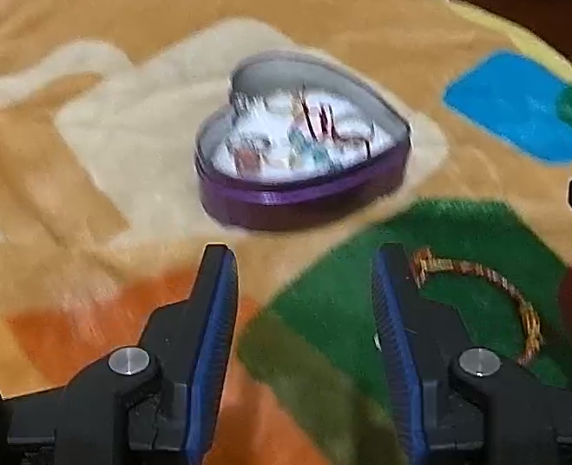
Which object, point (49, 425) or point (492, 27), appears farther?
point (492, 27)

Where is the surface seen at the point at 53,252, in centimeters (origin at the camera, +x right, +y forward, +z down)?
(-9.4, 20.2, 1.1)

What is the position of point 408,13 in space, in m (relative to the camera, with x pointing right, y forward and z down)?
(0.090, 0.361, -0.159)

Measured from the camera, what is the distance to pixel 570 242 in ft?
0.788

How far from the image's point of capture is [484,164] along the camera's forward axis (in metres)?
0.274

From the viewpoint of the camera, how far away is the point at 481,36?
34.6 centimetres

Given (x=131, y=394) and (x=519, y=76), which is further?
(x=519, y=76)

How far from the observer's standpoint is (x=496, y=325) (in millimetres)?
218

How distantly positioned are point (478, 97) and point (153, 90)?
19.8cm

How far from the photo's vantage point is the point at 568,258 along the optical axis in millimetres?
236

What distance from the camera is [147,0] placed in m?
0.312

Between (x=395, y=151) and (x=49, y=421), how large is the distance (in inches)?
7.81

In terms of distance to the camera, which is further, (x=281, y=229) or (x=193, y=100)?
(x=193, y=100)

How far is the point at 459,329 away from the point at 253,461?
0.327 feet

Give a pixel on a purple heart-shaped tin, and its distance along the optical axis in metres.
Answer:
(296, 205), 0.235 metres

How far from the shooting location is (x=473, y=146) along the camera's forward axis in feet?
0.934

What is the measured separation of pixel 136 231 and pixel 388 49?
0.201 m

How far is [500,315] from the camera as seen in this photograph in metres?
0.221
